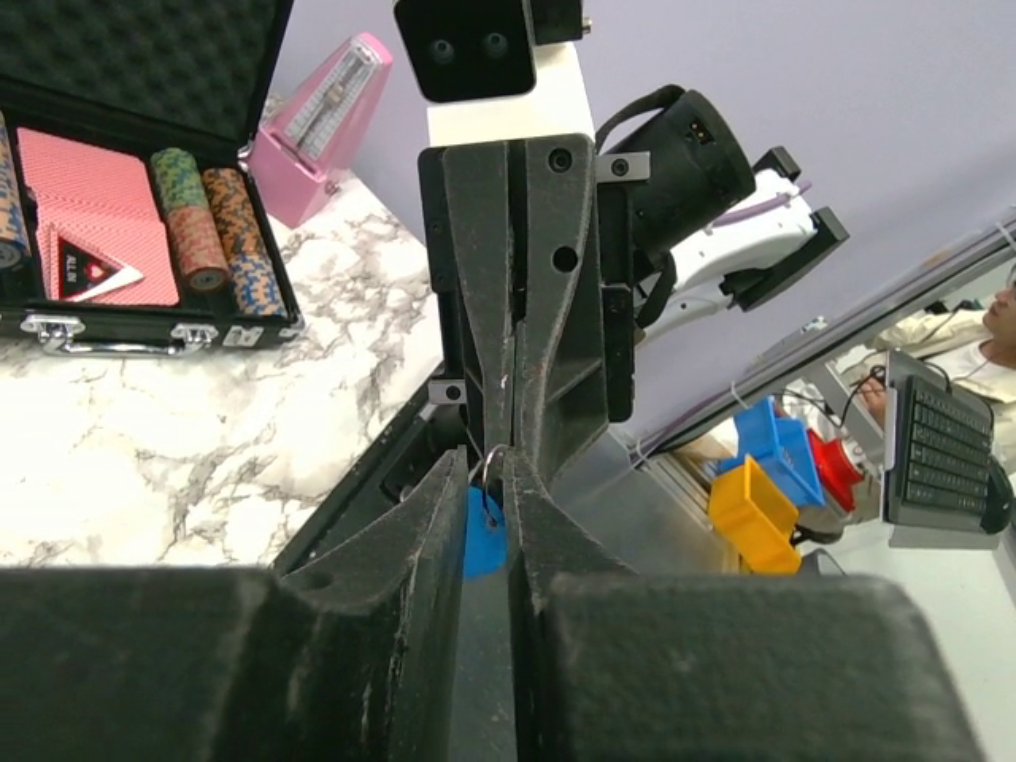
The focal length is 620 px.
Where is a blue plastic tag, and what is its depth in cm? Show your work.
Location: (484, 532)
Endpoints: (484, 492), (484, 575)
Span in the image = 575 − 492 = 83 px
Physical span ≈ 2.0 cm
Distance = focal length × physical span ÷ span in the image = 620 × 2.0 ÷ 83 = 14.9 cm
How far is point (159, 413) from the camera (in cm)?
47.9
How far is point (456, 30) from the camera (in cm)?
19.7
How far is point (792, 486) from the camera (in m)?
1.057
